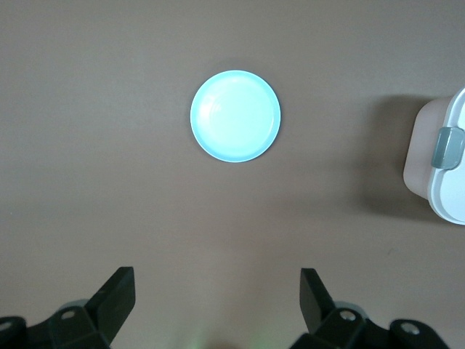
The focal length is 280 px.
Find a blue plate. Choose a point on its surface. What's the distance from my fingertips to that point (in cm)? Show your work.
Where the fingertips would meet: pixel (217, 284), depth ≈ 16.4 cm
Blue plate: pixel (235, 110), depth ≈ 58.5 cm
Forward = object depth - fingertip depth = 58.5 - 16.4 = 42.1 cm
Right of the fingertips ≈ 1.1 cm
Down from the fingertips ≈ -20.1 cm
Distance = √(forward² + right² + down²) = √(42.1² + 1.1² + (-20.1)²) = 46.7 cm
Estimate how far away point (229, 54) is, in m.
0.574
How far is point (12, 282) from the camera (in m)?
0.690
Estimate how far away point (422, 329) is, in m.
0.094
